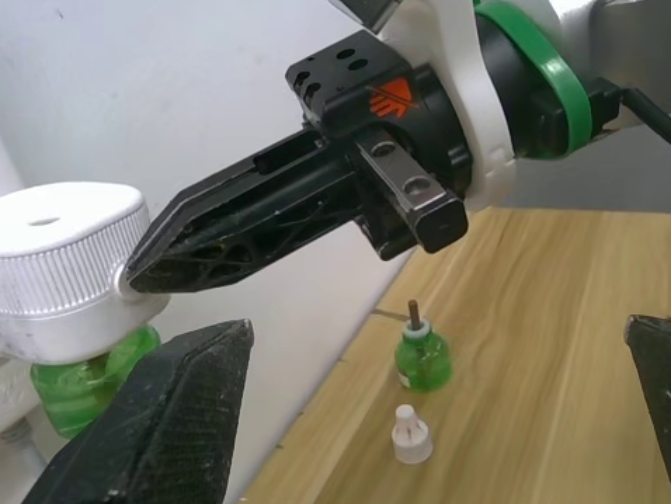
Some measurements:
Q1. Would you say the green bottle at pixel (x=421, y=354) or the white cap at pixel (x=413, y=442) is farther from the camera?
A1. green bottle

